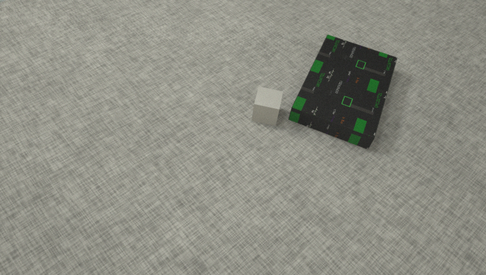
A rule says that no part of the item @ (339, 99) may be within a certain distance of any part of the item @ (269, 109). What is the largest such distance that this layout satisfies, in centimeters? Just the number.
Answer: 1.1
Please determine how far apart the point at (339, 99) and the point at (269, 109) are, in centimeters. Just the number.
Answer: 7.4
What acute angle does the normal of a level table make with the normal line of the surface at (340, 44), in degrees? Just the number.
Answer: 0
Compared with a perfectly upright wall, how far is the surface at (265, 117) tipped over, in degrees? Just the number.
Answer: 0
